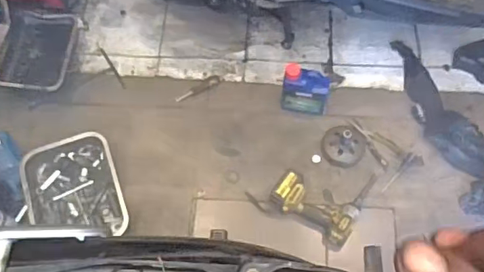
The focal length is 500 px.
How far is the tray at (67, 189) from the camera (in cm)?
149.1
